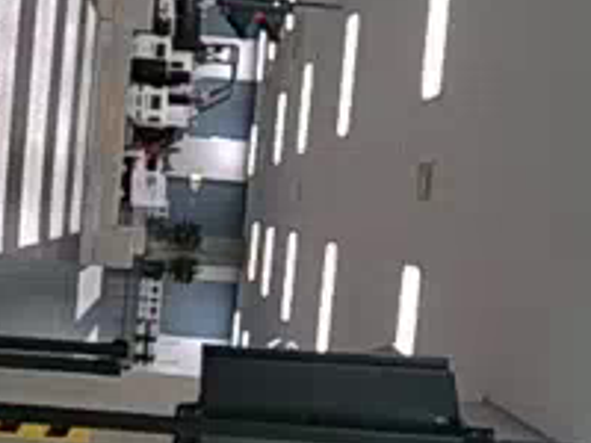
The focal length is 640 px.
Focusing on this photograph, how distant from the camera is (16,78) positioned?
11.670 ft

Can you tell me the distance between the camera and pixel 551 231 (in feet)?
10.146

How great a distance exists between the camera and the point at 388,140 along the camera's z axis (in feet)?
18.165

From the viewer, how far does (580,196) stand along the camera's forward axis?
113.88 inches

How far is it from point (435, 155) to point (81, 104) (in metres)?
3.246

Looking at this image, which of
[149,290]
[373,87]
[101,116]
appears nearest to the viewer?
[373,87]

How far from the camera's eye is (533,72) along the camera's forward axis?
11.065ft

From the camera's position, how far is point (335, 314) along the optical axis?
6.479m

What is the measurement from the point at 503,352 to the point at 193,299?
9.882m

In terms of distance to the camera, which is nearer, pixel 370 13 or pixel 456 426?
pixel 456 426

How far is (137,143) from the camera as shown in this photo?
977.2cm

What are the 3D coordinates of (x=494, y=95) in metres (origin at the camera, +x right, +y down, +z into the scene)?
(1.072, -0.690, 3.765)

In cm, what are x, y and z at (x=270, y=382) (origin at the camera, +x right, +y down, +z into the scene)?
(-7.3, 44.0, 175.3)

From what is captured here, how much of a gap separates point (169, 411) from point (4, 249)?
1.790 metres

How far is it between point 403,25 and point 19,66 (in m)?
3.161

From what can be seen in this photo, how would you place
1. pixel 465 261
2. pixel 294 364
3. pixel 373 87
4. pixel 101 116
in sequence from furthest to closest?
pixel 101 116 → pixel 373 87 → pixel 465 261 → pixel 294 364

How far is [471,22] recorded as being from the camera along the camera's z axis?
4.144m

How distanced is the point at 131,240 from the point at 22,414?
5.411 m

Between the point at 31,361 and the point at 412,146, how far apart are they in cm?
340.7

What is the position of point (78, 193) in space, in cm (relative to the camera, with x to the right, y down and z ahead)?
(-214.5, -28.1, 608.9)

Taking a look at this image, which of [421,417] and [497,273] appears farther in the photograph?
[497,273]

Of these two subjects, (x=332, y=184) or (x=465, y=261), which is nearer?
(x=465, y=261)

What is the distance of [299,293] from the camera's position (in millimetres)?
8016
